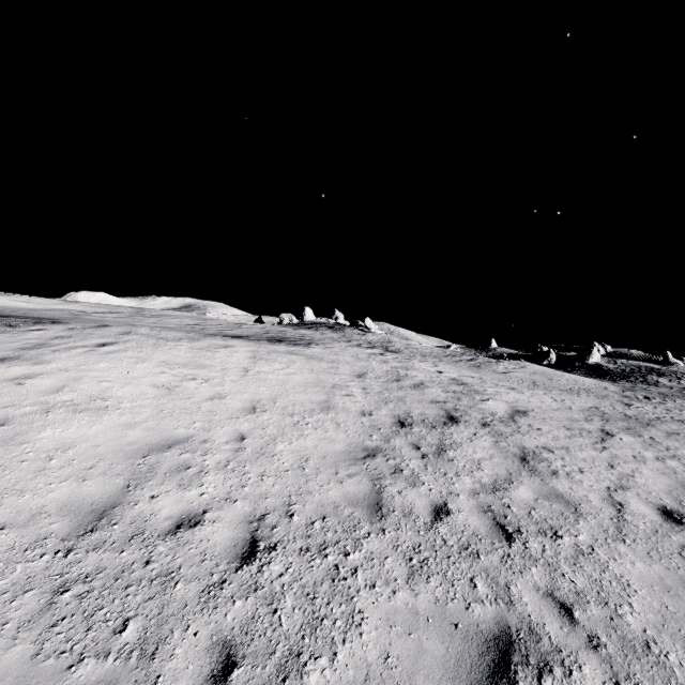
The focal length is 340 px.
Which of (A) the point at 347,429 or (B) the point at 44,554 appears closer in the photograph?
(B) the point at 44,554

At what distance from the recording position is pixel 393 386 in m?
13.5

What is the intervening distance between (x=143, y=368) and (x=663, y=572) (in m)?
11.5

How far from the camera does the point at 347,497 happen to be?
19.6 ft

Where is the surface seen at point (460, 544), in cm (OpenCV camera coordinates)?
(183, 312, 529)

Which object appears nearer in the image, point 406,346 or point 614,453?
point 614,453

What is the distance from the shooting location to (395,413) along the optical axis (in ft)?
34.3

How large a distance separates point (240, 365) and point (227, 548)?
24.2 ft

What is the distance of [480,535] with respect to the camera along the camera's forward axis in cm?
555

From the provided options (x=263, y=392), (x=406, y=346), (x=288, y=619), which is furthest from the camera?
(x=406, y=346)

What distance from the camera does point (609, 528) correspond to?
6254 millimetres

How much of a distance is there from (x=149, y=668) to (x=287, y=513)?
7.97ft

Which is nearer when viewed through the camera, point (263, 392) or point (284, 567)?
point (284, 567)

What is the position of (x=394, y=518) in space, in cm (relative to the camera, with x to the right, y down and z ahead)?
(85, 288, 561)

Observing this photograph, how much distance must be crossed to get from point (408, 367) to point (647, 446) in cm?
1044

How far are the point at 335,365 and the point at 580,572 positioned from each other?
33.9 ft

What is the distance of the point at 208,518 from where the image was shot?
5.01 m

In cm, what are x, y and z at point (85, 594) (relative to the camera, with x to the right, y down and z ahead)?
(-277, 271, 369)

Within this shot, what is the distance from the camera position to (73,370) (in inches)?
327

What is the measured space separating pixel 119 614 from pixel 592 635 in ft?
17.5

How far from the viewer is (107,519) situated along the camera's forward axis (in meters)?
4.68

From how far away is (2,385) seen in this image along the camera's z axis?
721 cm

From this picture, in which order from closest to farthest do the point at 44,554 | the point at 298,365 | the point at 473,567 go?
1. the point at 44,554
2. the point at 473,567
3. the point at 298,365
